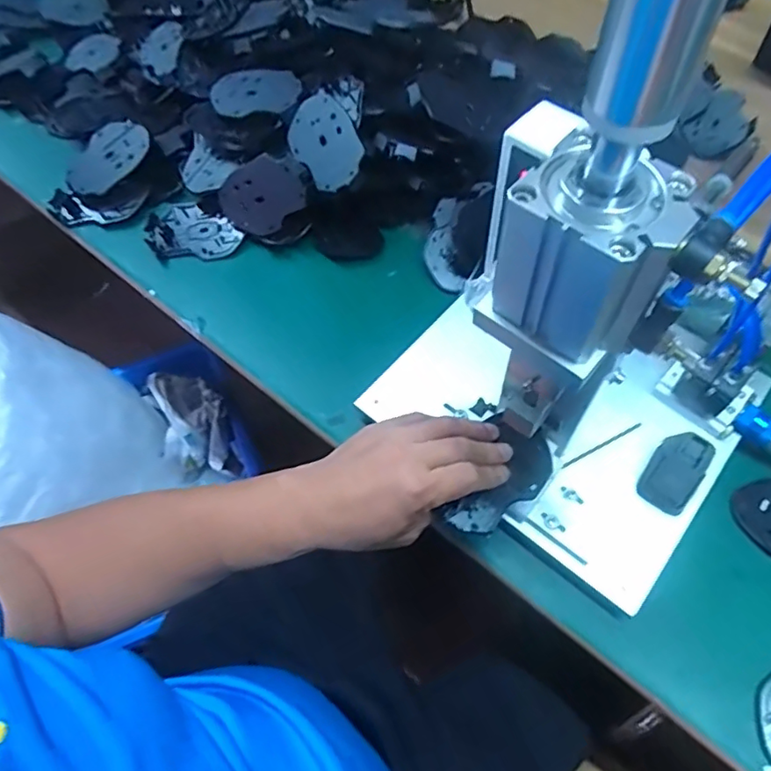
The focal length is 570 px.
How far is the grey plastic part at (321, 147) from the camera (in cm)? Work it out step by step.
Edges: (299, 105), (354, 178)
Real span ≈ 9.9 cm
Apparent span = sqrt((354 - 299)^2 + (178 - 105)^2) = 91 px
Distance = focal length * real span / apparent span = 570 * 9.9 / 91 = 62.0 cm
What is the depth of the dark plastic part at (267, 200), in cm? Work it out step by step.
Edges: (231, 222), (293, 168)
Real span ≈ 9.1 cm
Apparent span = sqrt((293 - 231)^2 + (222 - 168)^2) = 82 px
Distance = focal length * real span / apparent span = 570 * 9.1 / 82 = 63.3 cm
